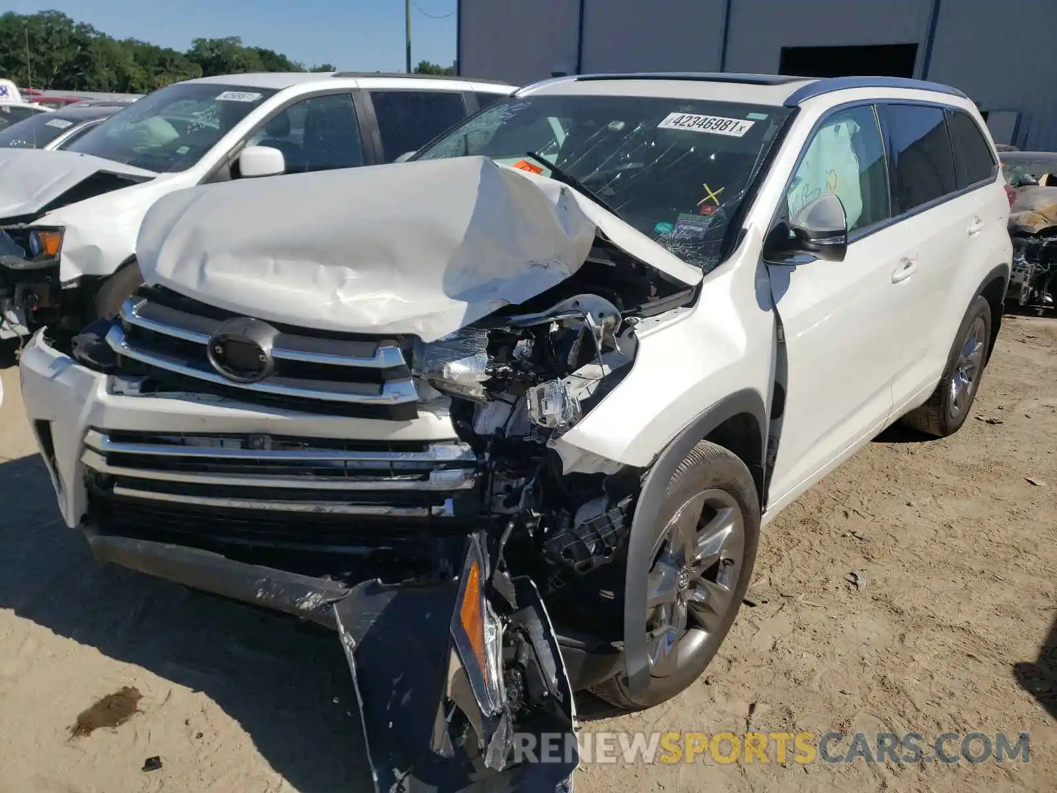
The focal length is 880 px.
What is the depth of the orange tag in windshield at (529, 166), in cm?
343.8
